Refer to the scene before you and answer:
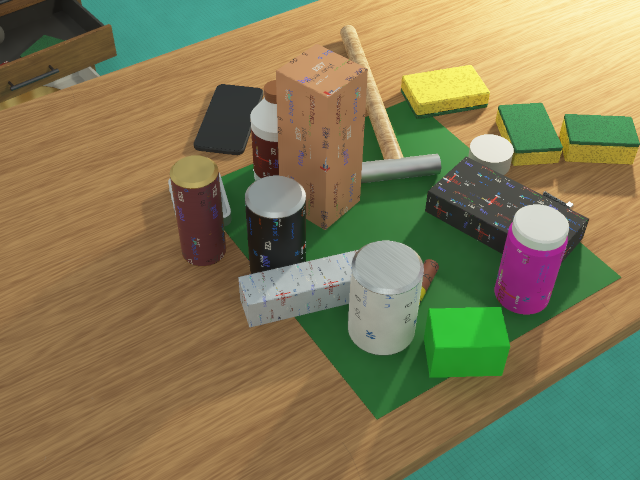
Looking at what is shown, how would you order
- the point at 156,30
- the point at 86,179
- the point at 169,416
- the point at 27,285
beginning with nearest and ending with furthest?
the point at 169,416, the point at 27,285, the point at 86,179, the point at 156,30

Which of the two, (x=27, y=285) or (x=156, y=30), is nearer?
(x=27, y=285)

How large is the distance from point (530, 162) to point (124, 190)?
533 mm

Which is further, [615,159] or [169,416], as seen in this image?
[615,159]

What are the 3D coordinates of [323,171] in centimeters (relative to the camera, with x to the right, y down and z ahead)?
(0.4, -7.9, 99.9)

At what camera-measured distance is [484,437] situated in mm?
1900

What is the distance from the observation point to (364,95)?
3.214 feet

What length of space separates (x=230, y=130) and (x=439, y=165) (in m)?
0.290

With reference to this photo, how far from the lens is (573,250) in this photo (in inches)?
41.26

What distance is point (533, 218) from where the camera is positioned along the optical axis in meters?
0.913

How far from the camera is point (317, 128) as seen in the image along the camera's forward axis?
0.961 meters

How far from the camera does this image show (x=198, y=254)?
1005 millimetres

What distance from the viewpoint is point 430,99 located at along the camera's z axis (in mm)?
1206

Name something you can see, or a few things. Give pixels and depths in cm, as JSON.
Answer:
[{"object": "sponge", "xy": [529, 133], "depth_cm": 115.7}]

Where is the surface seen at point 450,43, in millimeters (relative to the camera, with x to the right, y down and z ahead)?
(203, -306, 1350)

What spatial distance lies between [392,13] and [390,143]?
0.359m

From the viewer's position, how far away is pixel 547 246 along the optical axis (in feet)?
2.934

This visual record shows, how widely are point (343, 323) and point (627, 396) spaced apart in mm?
1243
